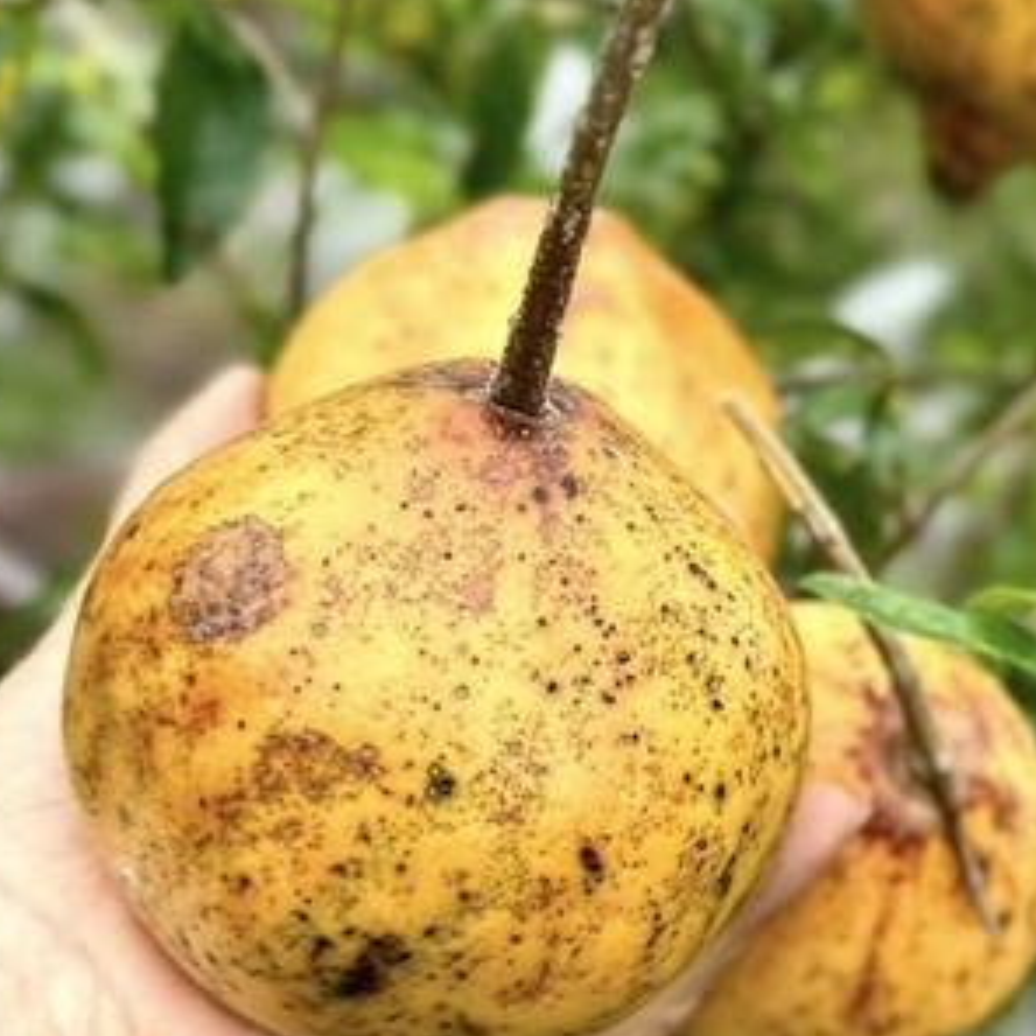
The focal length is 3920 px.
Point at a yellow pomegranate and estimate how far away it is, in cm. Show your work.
Pixel: (432, 722)
Endpoints: (68, 701), (803, 736)
Size in pixels = sqrt((803 - 68)**2 + (736 - 701)**2) = 736 px
True size ~ 9.4 cm
Depth = focal length * true size / size in pixels = 3920 * 9.4 / 736 = 50.1 cm
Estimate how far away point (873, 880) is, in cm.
58.2
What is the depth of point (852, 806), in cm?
57.7
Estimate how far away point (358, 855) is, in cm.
49.3
